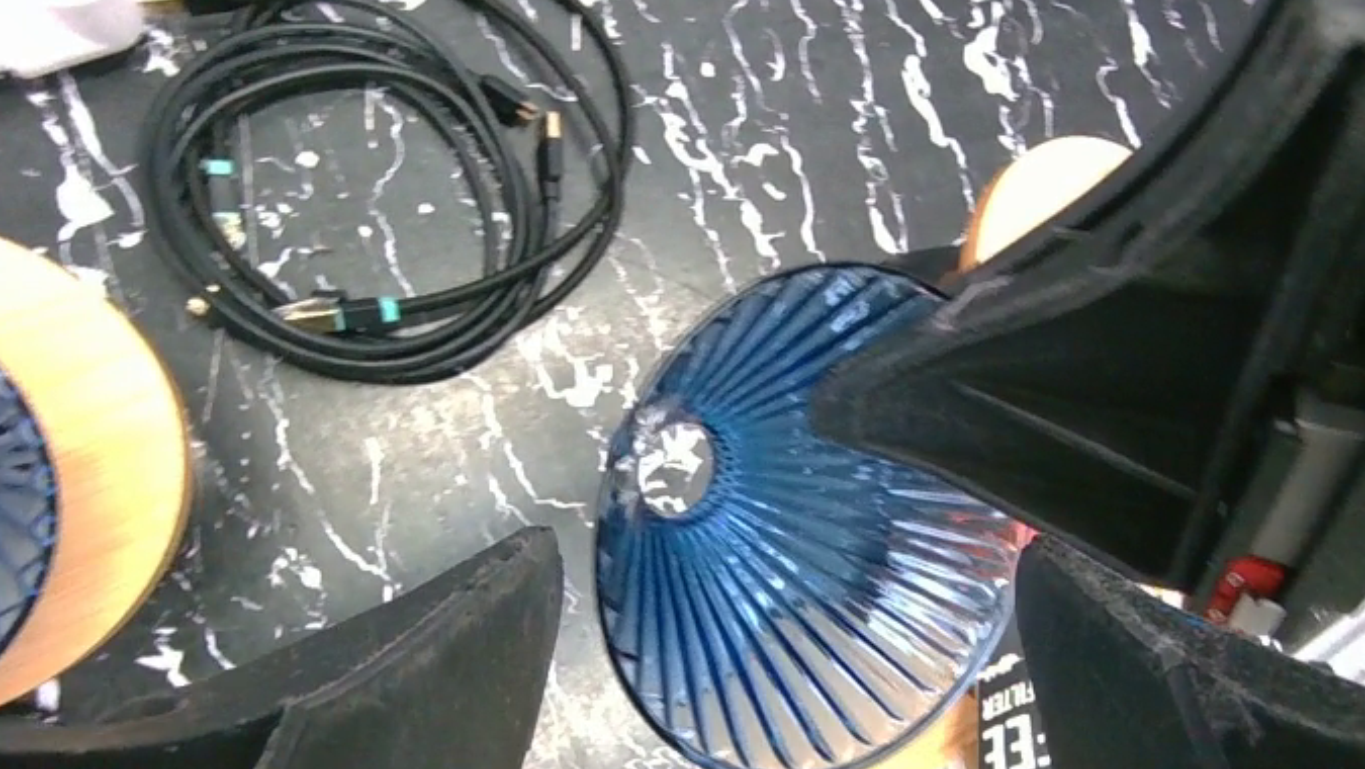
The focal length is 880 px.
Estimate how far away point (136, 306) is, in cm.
33.5
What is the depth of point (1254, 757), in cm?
7.4
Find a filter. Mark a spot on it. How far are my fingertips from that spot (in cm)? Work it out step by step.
Where the fingertips would meet: at (785, 548), depth: about 14.9 cm
Filter: at (805, 567), depth: about 19.1 cm
Forward = object depth - fingertip depth = 19.1 - 14.9 = 4.2 cm
Right of the fingertips: about 0.4 cm
Down from the fingertips: about 0.9 cm
Straight-line distance = sqrt(forward^2 + right^2 + down^2) = sqrt(4.2^2 + 0.4^2 + 0.9^2) = 4.3 cm
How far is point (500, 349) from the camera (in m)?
0.389
